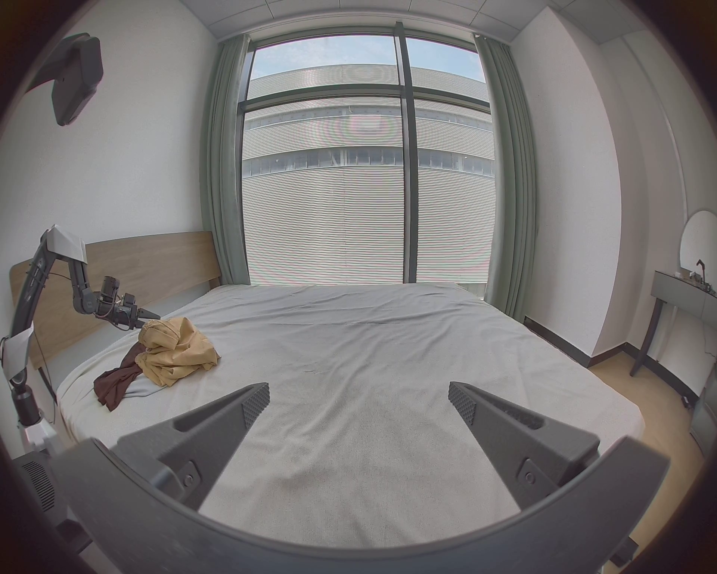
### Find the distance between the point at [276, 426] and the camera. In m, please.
0.351

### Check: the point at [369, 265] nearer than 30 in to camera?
No

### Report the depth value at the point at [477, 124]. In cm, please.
118.6

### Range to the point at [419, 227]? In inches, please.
55.9

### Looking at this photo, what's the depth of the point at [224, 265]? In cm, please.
142.0

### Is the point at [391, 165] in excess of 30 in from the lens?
Yes

